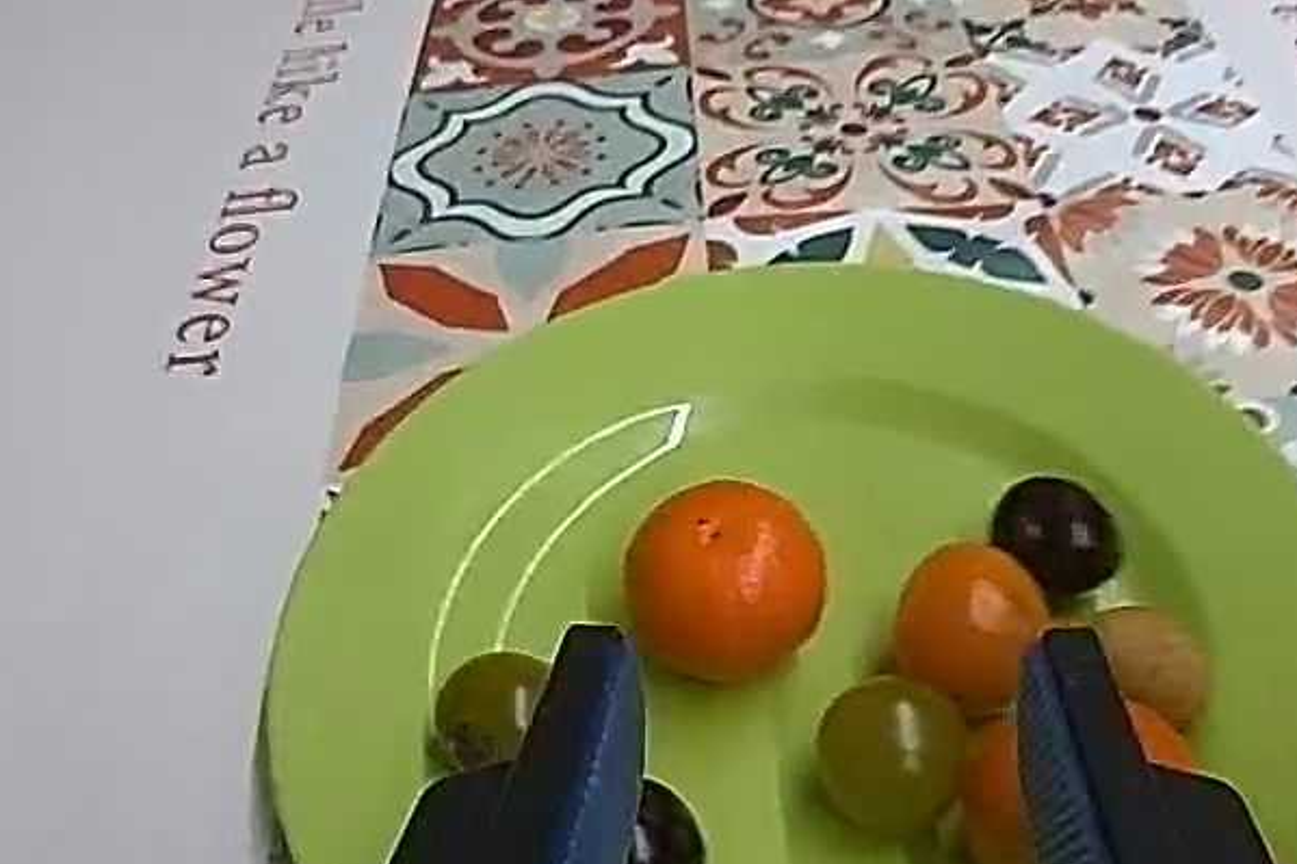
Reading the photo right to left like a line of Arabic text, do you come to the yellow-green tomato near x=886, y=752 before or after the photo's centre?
before
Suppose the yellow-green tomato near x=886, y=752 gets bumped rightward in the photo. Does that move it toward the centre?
no
